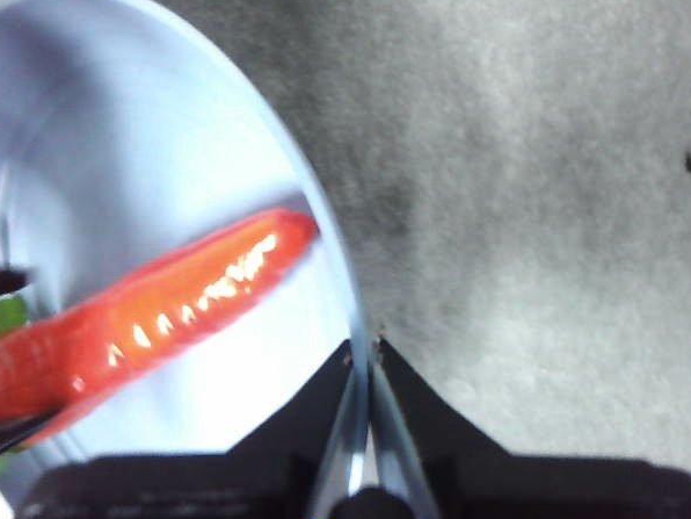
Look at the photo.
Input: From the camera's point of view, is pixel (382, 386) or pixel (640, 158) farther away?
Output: pixel (640, 158)
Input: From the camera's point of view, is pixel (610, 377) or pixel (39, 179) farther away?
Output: pixel (39, 179)
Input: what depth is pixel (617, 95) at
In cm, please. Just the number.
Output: 14.3
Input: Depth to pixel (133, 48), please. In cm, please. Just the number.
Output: 15.7
